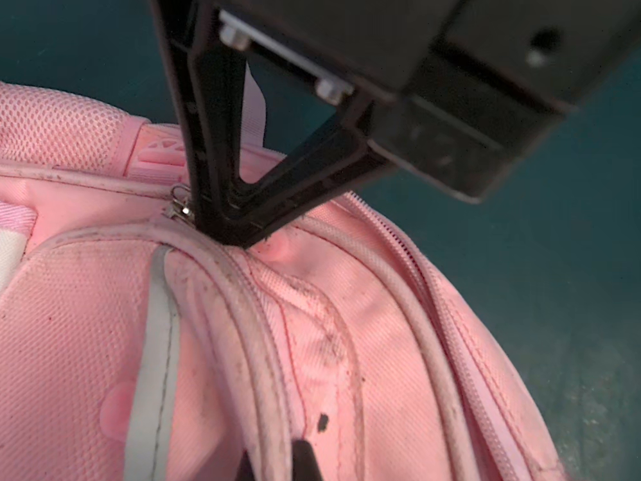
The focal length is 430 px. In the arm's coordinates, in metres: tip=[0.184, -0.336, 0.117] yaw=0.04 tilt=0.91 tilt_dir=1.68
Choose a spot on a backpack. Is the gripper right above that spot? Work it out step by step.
Backpack: pixel (0, 389)
Where the gripper would land: (278, 430)
Offset right in the image ~ -0.094 m
Offset up in the image ~ 0.009 m
Image right, in the arm's axes = (cos(yaw), sin(yaw)) = (cos(0.04), sin(0.04)) = (0.999, 0.040)
Image up, in the arm's axes = (-sin(yaw), cos(yaw)) = (-0.040, 0.999)
Move = offset right * image right + offset up * image up = -0.094 * (0.999, 0.040) + 0.009 * (-0.040, 0.999) = (-0.094, 0.005) m
Target = tip + move = (0.184, -0.336) + (-0.094, 0.005) = (0.090, -0.331) m
Length of the move = sqrt((-0.094)**2 + 0.005**2) = 0.094 m
Lined up (within 0.02 m)? 0.094 >= 0.02, so no
